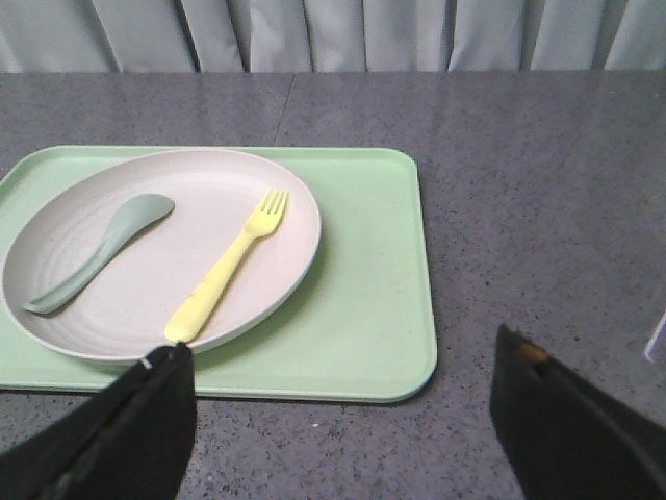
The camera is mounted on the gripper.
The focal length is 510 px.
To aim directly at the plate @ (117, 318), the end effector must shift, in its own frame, down.
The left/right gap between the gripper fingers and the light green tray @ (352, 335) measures 0.4 in right.
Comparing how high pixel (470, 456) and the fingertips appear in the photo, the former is lower.
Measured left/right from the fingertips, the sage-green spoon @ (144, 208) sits 6.2 in left.
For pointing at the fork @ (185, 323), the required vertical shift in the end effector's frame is down.
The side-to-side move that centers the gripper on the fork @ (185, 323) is 3.9 in left.
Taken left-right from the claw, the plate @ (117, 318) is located 6.0 in left.
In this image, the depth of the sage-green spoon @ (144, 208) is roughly 16.5 in.
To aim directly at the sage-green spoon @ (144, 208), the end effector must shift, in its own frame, down.
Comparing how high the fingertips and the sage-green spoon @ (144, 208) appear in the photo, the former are lower.
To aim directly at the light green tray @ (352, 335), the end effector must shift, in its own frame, down.
